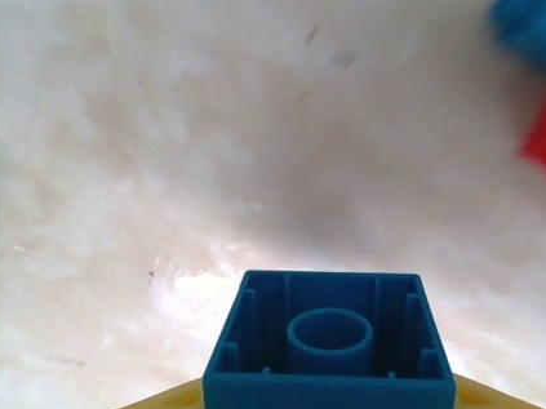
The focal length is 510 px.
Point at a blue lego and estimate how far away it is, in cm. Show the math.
Pixel: (331, 386)
Opposite edges: (204, 392), (455, 392)
Apparent size = 455 - 204 = 251 px
True size ~ 3.1 cm
Distance = focal length * true size / apparent size = 510 * 3.1 / 251 = 6.3 cm
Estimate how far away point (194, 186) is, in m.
0.140
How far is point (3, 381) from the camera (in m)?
0.157
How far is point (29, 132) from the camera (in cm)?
13.9
